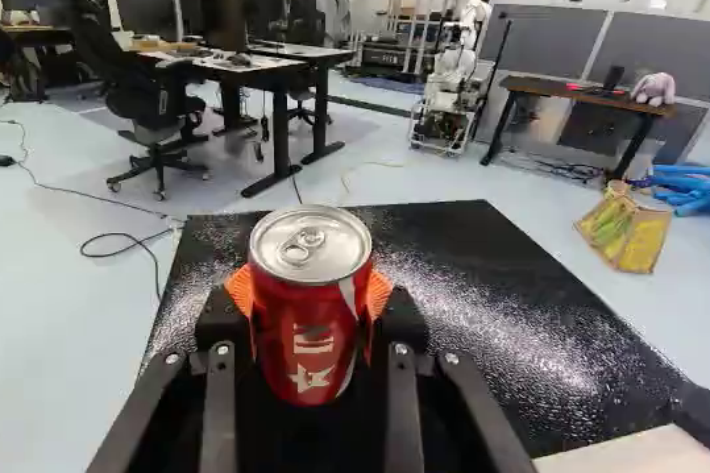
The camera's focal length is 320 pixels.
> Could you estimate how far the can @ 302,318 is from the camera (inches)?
5.6 inches
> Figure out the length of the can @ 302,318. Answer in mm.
121 millimeters
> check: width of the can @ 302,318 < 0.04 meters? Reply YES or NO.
NO
